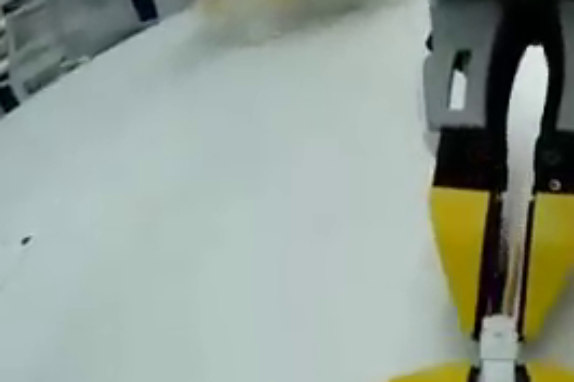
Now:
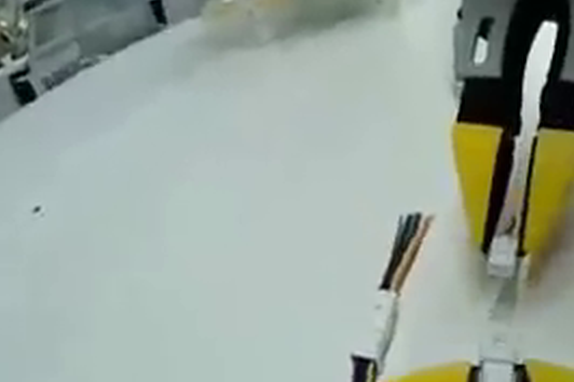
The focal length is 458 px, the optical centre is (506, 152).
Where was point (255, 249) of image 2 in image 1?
[298, 291]
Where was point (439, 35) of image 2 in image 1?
hidden
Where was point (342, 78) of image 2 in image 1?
[356, 80]
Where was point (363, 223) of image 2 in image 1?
[424, 254]
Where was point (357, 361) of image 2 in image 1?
out of view
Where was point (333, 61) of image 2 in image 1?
[342, 60]
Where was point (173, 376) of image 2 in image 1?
out of view
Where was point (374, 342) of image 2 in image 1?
out of view
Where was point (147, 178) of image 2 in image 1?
[149, 200]
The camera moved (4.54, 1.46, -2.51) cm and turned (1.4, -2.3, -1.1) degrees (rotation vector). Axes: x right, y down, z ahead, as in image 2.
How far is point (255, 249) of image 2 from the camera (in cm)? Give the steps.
Same point in image 1: (298, 291)
Lens distortion: too large to triangulate
Estimated depth ≈ 21.4 cm
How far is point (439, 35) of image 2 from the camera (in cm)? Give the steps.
Same point in image 1: hidden, so can't triangulate
Estimated depth ≈ 55.6 cm
